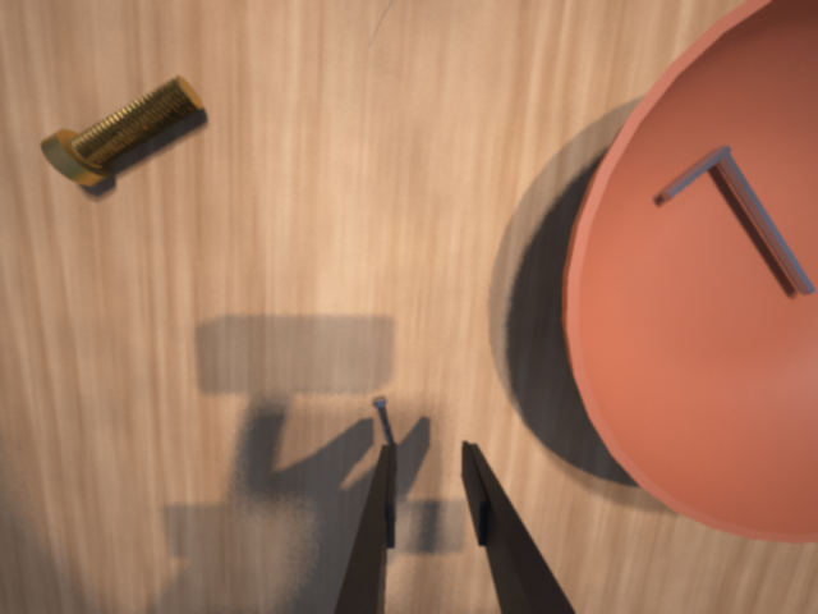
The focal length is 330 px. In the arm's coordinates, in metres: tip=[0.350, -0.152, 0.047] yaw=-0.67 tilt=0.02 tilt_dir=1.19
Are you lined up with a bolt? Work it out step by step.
Bolt: pixel (384, 416)
Going straight down, the gripper lands at: (422, 402)
Offset right in the image ≈ -0.015 m
Offset up in the image ≈ -0.004 m
Image right, in the arm's axes = (cos(yaw), sin(yaw)) = (cos(-0.67), sin(-0.67)) = (0.784, -0.621)
Image up, in the arm's axes = (-sin(yaw), cos(yaw)) = (0.621, 0.784)
Move = offset right × image right + offset up × image up = -0.015 × (0.784, -0.621) + (-0.004) × (0.621, 0.784) = (-0.014, 0.006) m
Target = tip + move = (0.350, -0.152) + (-0.014, 0.006) = (0.336, -0.146) m
Distance to move = √((-0.014)² + 0.006²) = 0.015 m
Lined up (within 0.02 m)? 0.015 < 0.02, so yes
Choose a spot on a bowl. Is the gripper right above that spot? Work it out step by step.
Bowl: pixel (708, 282)
Going straight down, the gripper lands at: (422, 402)
Offset right in the image ≈ 0.103 m
Offset up in the image ≈ 0.046 m
Image right, in the arm's axes = (cos(yaw), sin(yaw)) = (cos(-0.67), sin(-0.67)) = (0.784, -0.621)
Image up, in the arm's axes = (-sin(yaw), cos(yaw)) = (0.621, 0.784)
Move = offset right × image right + offset up × image up = 0.103 × (0.784, -0.621) + 0.046 × (0.621, 0.784) = (0.109, -0.028) m
Target = tip + move = (0.350, -0.152) + (0.109, -0.028) = (0.459, -0.180) m
Distance to move = √(0.109² + (-0.028)²) = 0.113 m
Lined up (within 0.02 m)? 0.113 ≥ 0.02, so no
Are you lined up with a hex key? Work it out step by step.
Hex key: pixel (750, 207)
Going straight down, the gripper lands at: (422, 402)
Offset right in the image ≈ 0.109 m
Offset up in the image ≈ 0.071 m
Image right, in the arm's axes = (cos(yaw), sin(yaw)) = (cos(-0.67), sin(-0.67)) = (0.784, -0.621)
Image up, in the arm's axes = (-sin(yaw), cos(yaw)) = (0.621, 0.784)
Move = offset right × image right + offset up × image up = 0.109 × (0.784, -0.621) + 0.071 × (0.621, 0.784) = (0.130, -0.012) m
Target = tip + move = (0.350, -0.152) + (0.130, -0.012) = (0.480, -0.164) m
Distance to move = √(0.130² + (-0.012)²) = 0.131 m
Lined up (within 0.02 m)? 0.131 ≥ 0.02, so no
